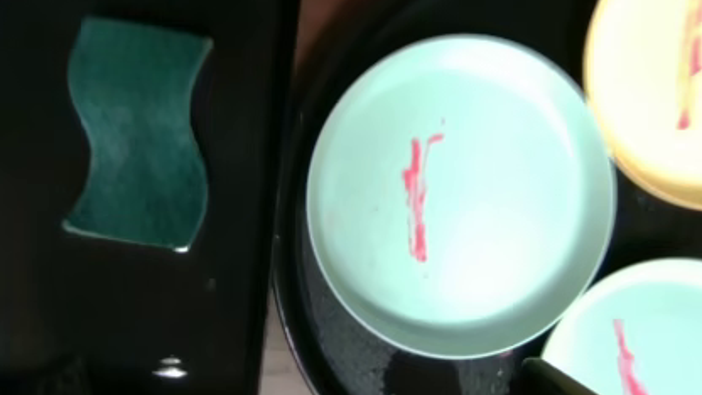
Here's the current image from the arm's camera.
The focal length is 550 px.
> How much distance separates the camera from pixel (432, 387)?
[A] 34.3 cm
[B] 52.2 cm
[A] 34.3 cm
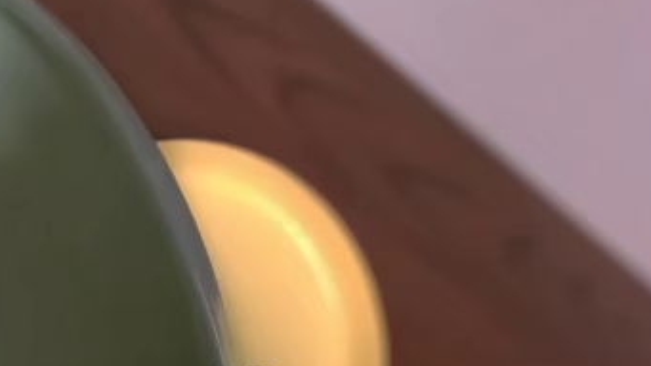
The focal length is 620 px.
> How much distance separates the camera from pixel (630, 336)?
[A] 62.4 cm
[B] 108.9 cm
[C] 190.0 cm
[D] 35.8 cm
[A] 62.4 cm
